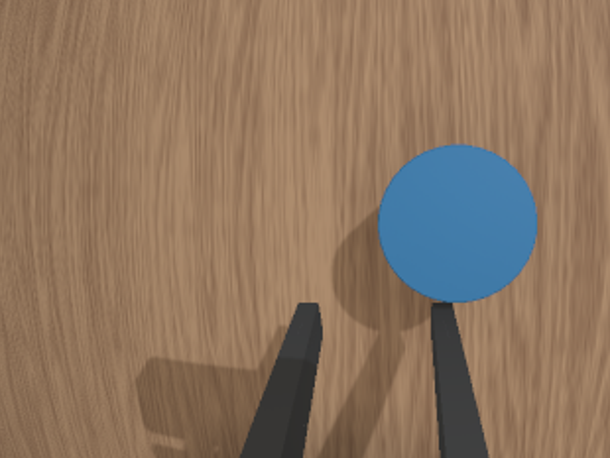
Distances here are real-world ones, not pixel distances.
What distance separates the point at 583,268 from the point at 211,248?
0.513 ft

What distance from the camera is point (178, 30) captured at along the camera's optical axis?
0.20 meters

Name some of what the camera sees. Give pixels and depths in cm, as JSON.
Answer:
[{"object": "cylinder", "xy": [457, 223], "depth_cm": 12.5}]

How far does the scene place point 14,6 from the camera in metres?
0.24

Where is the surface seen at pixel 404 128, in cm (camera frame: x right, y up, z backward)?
(3.8, 3.9, -17.6)

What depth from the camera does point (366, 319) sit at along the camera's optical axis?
18.9 centimetres

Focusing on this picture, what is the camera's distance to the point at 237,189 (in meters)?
0.20

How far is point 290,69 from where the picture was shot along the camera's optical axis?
188 mm

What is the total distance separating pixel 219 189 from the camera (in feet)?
0.67

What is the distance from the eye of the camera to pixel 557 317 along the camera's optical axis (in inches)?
6.50

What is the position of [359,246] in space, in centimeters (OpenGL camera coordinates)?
(2.1, -0.7, -18.7)

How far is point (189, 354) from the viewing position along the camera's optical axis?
8.60 inches
